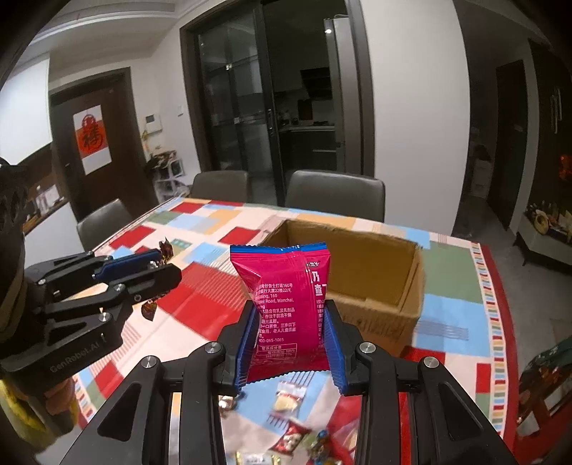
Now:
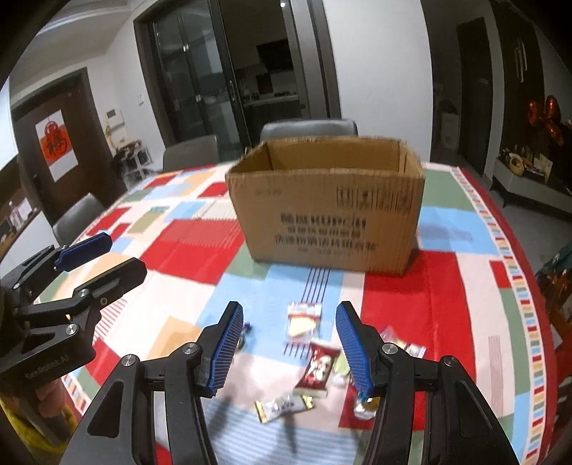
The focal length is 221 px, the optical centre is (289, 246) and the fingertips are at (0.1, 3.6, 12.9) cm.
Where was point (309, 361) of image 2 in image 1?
[284, 433]
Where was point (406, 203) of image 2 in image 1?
[396, 333]
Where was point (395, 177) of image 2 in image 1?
[390, 314]
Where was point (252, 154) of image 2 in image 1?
[270, 232]
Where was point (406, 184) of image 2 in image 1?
[399, 321]
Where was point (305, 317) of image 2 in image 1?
[289, 397]
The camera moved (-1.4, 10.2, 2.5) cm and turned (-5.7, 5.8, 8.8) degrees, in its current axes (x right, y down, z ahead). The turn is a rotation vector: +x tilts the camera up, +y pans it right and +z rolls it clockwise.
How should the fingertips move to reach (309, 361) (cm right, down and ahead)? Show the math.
Match in image 1: (284, 433)
Lens distortion: too large to triangulate
Depth by eye ≈ 22.2 cm
Right of the camera ≈ 2.2 cm
Down from the camera ≈ 12.8 cm
Offset = (right, down, depth) - fingertips = (2.2, 12.8, 22.2) - (0.1, 3.6, 12.9) = (2.1, 9.2, 9.3) cm
Between the fingers? no
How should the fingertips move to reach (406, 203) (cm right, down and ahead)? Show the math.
Match in image 1: (396, 333)
Lens distortion: too large to triangulate
Depth by eye ≈ 20.5 cm
Right of the camera ≈ 12.3 cm
Down from the camera ≈ -4.5 cm
Offset = (right, down, depth) - fingertips = (12.3, -4.5, 20.5) - (0.1, 3.6, 12.9) = (12.2, -8.1, 7.6) cm
Between the fingers? no
